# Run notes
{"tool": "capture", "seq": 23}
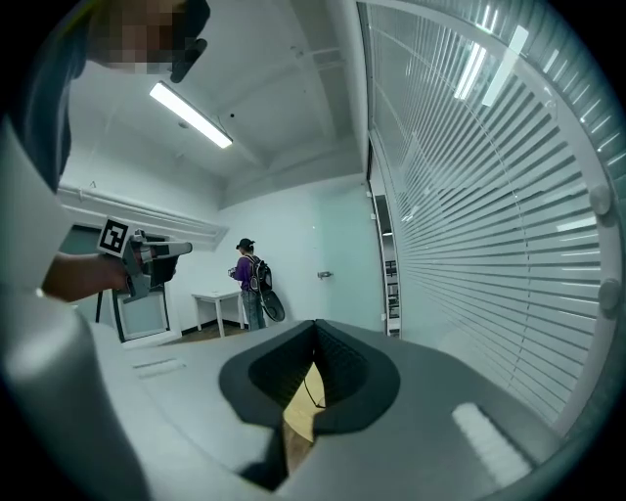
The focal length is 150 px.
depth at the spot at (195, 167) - 2.34 m
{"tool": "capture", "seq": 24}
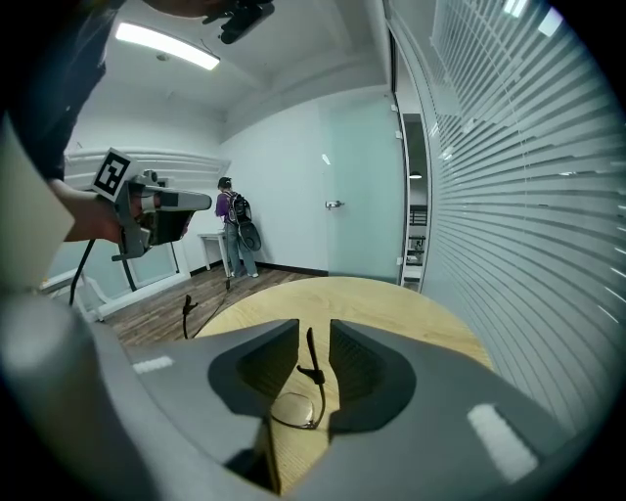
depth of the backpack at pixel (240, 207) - 2.06 m
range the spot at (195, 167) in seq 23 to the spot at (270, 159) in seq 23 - 1.62 m
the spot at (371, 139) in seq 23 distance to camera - 1.13 m
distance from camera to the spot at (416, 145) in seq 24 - 1.24 m
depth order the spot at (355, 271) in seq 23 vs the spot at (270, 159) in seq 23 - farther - the spot at (270, 159) in seq 23
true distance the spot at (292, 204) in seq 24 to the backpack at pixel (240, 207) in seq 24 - 0.84 m
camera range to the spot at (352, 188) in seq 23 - 2.05 m
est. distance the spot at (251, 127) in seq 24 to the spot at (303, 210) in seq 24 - 1.74 m
